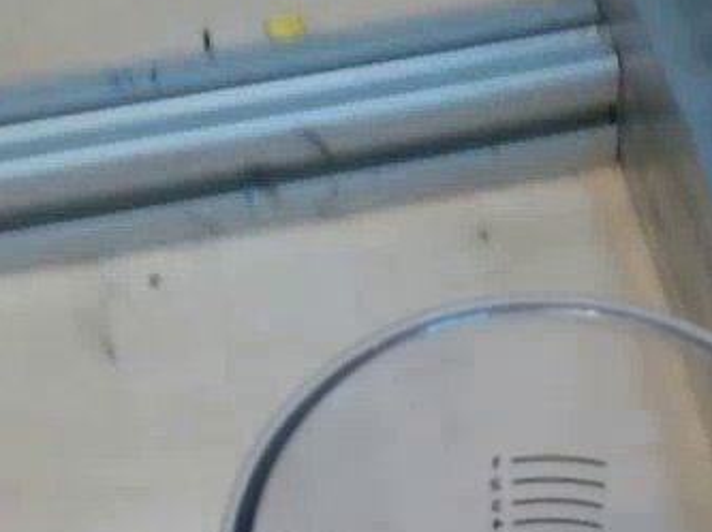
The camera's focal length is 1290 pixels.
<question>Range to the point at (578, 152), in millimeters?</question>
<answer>Approximately 295 mm</answer>
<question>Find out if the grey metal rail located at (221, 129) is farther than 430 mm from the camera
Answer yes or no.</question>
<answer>No</answer>
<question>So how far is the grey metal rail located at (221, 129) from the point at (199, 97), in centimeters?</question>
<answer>Approximately 1.2 cm</answer>
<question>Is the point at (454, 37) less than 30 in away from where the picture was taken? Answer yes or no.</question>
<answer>Yes</answer>
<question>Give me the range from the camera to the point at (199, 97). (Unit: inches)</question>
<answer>Approximately 11.4 in</answer>
